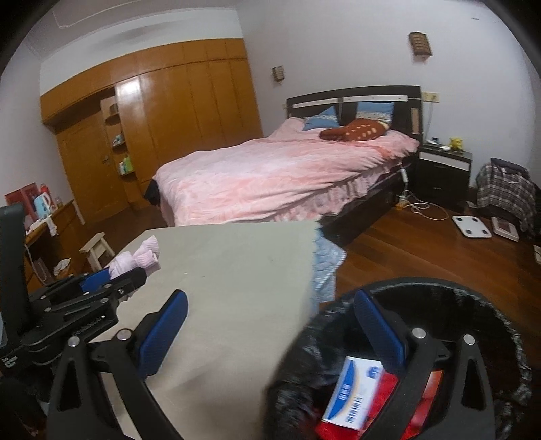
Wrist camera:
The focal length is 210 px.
* **lens-to-white-and-blue alcohol pad box near column 352, row 393 distance (metres):** 0.198
* **distance camera to the surface at column 396, row 187 (metres):** 1.386
* **the surface at column 337, row 359 distance from viewpoint (metres):** 0.223
* **the surface at column 234, row 339 vs the surface at column 159, row 108 nearer:** surface at column 234, row 339
* **the surface at column 193, row 181 or the surface at column 205, row 283 in front:** surface at column 205, row 283
